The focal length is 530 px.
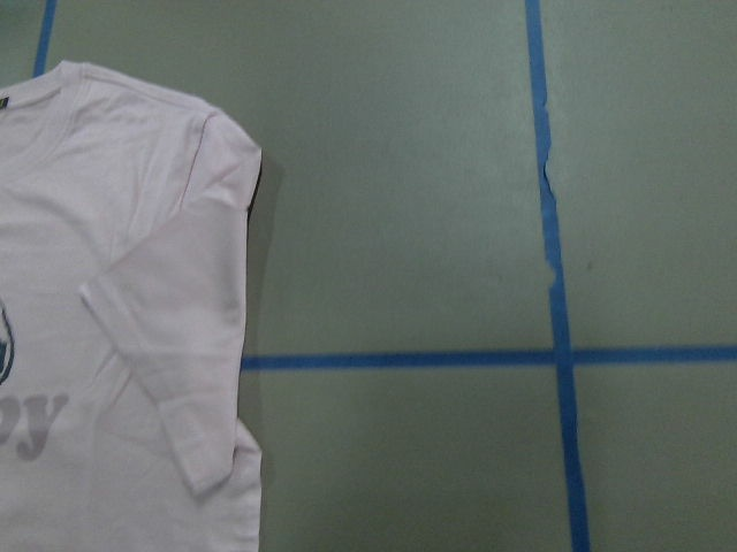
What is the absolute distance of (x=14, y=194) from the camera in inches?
16.43

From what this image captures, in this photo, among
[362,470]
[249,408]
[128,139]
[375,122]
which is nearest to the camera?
[362,470]

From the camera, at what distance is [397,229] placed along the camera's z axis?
36.0 cm

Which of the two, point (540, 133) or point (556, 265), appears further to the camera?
point (540, 133)

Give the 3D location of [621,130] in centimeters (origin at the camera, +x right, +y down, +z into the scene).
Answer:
(16.6, -9.5, 35.2)

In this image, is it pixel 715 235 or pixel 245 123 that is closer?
pixel 715 235

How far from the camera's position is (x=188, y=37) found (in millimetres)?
429

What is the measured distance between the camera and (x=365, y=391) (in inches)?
13.29

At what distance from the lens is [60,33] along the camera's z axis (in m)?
0.451

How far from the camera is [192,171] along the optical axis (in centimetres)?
39.5

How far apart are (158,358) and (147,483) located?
0.264 ft

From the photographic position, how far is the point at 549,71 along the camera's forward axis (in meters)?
0.371

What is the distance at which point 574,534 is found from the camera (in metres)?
0.299

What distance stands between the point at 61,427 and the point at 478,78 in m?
0.377

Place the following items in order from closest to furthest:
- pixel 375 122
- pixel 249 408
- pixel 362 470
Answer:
1. pixel 362 470
2. pixel 249 408
3. pixel 375 122

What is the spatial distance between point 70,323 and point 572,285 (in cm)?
34.6

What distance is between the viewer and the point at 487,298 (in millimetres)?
339

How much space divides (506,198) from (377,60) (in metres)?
0.144

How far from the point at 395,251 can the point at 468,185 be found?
0.066m

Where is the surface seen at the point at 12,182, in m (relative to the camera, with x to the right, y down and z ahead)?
(-0.284, -0.073, 0.420)

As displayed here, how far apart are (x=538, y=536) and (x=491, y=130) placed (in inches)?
10.11

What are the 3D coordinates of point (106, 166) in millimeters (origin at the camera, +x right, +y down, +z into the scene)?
(-203, -84, 411)

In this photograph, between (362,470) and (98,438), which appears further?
(98,438)
